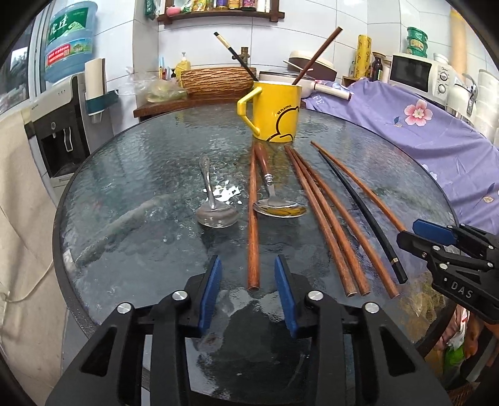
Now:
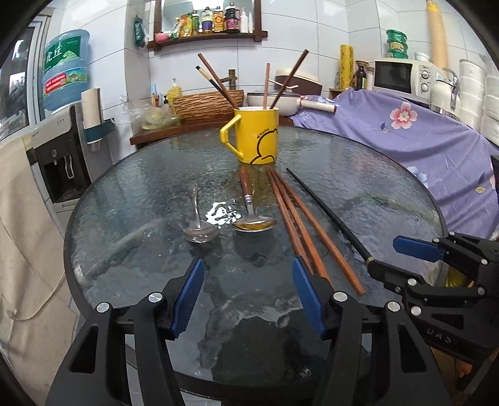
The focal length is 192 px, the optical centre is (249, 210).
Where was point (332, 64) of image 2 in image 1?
[348, 53]
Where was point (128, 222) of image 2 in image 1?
[127, 197]
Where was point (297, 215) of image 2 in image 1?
[324, 201]
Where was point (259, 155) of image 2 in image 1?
[277, 133]
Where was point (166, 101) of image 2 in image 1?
[173, 74]
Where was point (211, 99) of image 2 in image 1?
[222, 74]
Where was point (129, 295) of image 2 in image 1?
[126, 289]
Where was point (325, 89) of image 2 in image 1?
[339, 76]
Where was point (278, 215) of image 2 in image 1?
[303, 199]
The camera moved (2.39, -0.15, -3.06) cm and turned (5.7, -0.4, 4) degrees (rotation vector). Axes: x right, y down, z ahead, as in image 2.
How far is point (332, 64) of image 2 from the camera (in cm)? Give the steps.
In image 1: (348, 53)
Lens distortion: too large to triangulate
Depth by eye ≈ 105.6 cm
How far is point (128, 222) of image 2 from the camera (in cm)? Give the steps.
In image 1: (127, 197)
Lens distortion: too large to triangulate
Depth by eye ≈ 22.4 cm
